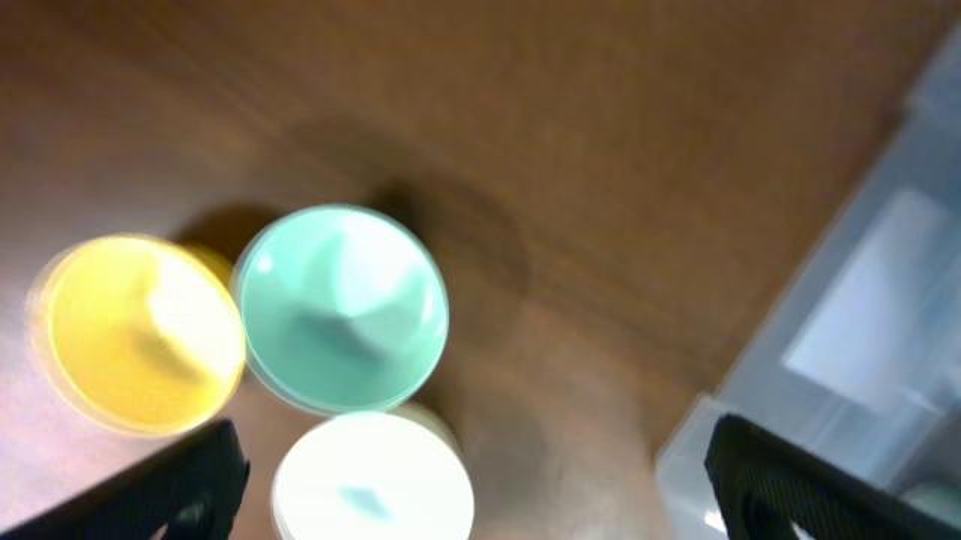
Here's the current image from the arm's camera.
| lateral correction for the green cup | Left by 9.2 centimetres. |
